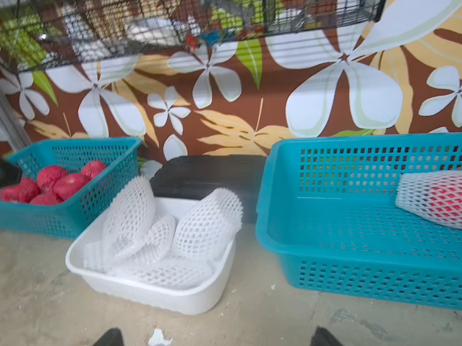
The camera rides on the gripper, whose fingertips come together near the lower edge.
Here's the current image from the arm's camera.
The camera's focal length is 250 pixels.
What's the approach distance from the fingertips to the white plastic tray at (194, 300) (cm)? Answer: 14.7
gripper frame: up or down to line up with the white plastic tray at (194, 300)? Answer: down
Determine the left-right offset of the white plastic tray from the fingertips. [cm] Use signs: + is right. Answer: -2.7
